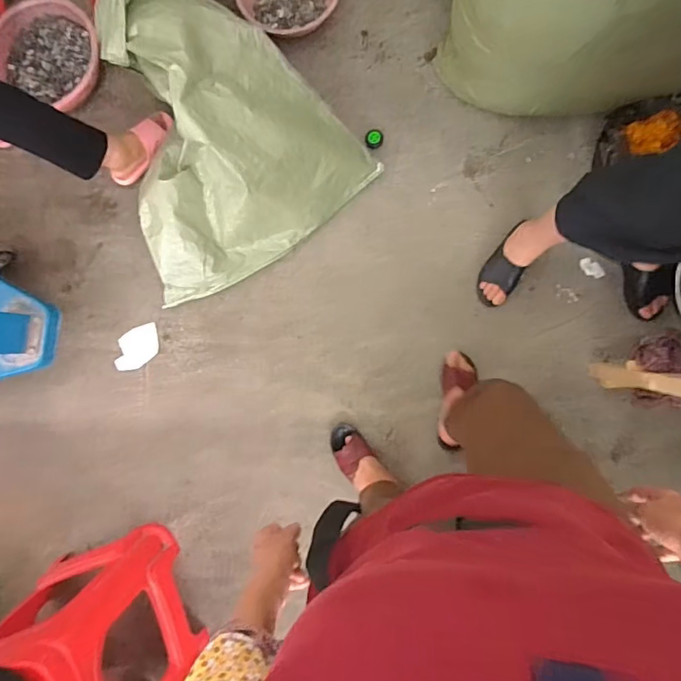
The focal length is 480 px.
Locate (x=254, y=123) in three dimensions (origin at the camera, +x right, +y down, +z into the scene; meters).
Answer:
(-0.203, -0.503, 1.055)

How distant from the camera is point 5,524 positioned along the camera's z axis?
4.405 ft

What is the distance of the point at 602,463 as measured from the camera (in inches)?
49.56

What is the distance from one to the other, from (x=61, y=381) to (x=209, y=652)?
1120mm

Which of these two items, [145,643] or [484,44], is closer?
[484,44]

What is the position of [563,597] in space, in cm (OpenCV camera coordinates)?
(10.1, 11.7, 23.6)

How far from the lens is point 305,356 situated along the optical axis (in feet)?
4.233

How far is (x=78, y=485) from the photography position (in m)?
1.336

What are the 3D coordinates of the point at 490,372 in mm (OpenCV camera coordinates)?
(391, 80, 1302)

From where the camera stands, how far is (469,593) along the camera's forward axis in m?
0.239

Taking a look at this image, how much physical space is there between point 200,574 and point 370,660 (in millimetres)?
1275

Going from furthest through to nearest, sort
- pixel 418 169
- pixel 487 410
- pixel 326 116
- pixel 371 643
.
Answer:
1. pixel 418 169
2. pixel 326 116
3. pixel 487 410
4. pixel 371 643

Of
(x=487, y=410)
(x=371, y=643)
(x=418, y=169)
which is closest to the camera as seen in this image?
(x=371, y=643)

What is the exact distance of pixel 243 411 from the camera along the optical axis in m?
1.304

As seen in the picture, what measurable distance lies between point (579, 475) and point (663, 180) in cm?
46.5

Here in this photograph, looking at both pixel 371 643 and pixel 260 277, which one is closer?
pixel 371 643

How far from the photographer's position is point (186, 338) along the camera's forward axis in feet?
4.334

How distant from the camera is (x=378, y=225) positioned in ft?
4.151

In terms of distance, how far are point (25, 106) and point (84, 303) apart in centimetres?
52.5

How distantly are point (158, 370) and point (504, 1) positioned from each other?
1.175 meters

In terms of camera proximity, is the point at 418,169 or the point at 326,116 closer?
the point at 326,116

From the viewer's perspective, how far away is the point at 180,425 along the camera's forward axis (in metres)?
1.317

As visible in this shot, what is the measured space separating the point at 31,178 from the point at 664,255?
5.525ft
